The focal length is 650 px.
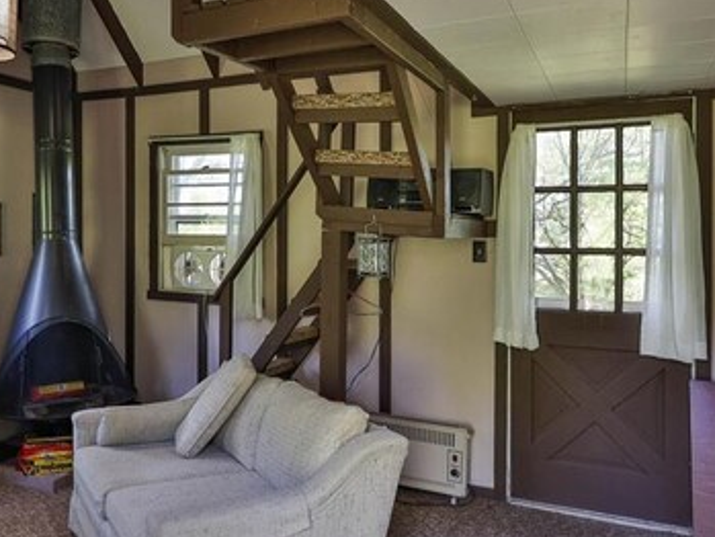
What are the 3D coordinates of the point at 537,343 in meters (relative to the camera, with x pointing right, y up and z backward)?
(0.97, -0.41, -3.64)

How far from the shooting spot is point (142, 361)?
4615mm

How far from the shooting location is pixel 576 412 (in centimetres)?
374

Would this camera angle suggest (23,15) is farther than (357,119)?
Yes

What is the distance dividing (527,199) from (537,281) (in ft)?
1.62

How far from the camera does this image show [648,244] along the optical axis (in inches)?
136

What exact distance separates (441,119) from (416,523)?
207 cm

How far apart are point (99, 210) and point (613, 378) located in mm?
3630

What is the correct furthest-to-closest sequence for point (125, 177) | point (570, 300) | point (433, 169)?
point (125, 177) → point (570, 300) → point (433, 169)

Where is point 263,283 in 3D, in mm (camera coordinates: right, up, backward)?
(-632, -100, -4218)

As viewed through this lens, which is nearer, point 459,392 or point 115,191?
point 459,392

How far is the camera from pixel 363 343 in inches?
160

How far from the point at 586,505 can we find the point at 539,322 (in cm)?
103

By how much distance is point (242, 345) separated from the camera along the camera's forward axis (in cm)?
431

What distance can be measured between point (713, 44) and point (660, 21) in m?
0.44

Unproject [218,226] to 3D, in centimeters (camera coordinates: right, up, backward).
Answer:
(-97, 29, -438)

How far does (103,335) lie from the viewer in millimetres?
4070

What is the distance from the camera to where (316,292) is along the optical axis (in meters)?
3.56

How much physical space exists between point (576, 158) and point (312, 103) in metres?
1.66

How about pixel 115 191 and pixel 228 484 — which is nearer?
pixel 228 484

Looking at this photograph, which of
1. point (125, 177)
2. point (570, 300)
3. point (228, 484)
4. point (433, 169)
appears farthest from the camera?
point (125, 177)

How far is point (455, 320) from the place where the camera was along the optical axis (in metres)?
3.86

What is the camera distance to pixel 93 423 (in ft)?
9.95
